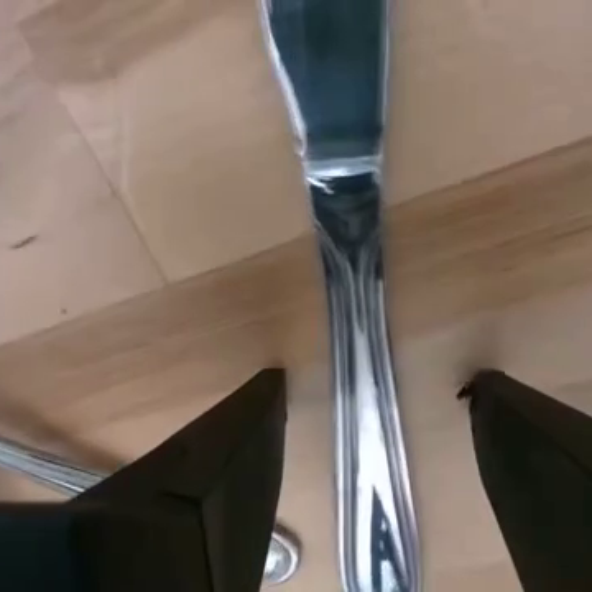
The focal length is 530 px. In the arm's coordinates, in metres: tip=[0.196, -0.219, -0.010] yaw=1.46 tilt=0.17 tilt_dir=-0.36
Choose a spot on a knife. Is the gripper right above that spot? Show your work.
Knife: at (352, 331)
Spot straight below the gripper: (373, 393)
Gap right in the picture: about -0.005 m
Gap up in the picture: about 0.017 m
Picture right, in the arm's axes = (cos(yaw), sin(yaw)) = (cos(1.46), sin(1.46)) = (0.111, 0.994)
Picture up, in the arm's axes = (-sin(yaw), cos(yaw)) = (-0.994, 0.111)
Move = gap right * picture right + gap up * picture up = -0.005 * (0.111, 0.994) + 0.017 * (-0.994, 0.111) = (-0.017, -0.003) m
Target = tip + move = (0.196, -0.219) + (-0.017, -0.003) = (0.179, -0.222) m
Length of the move = sqrt((-0.017)^2 + (-0.003)^2) = 0.017 m
Lined up (within 0.02 m)? 0.017 < 0.02, so yes
